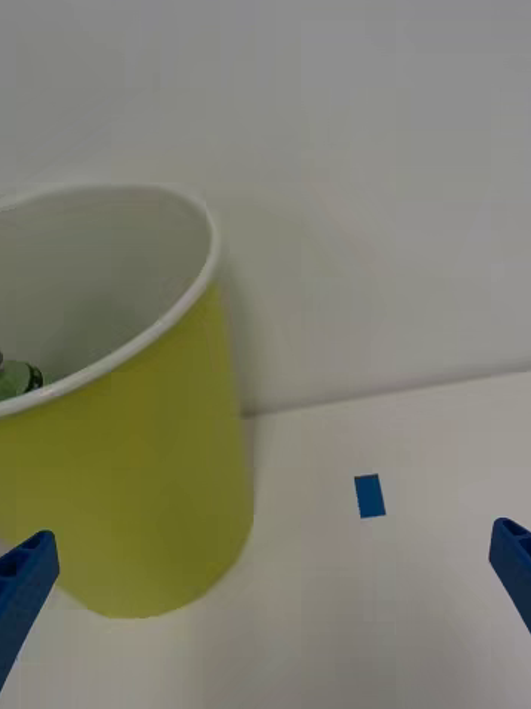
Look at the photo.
depth at the surface at (513, 261) ... 17.3 inches
the surface at (491, 31) z distance from camera ... 13.2 inches
the surface at (417, 370) depth estimate ... 20.0 inches
foreground pick, the surface at (407, 696) vs the surface at (264, 510) ... the surface at (407, 696)
the surface at (61, 301) distance from viewpoint ... 16.1 inches
3D distance between the surface at (61, 301) and the surface at (264, 510) ... 8.4 inches
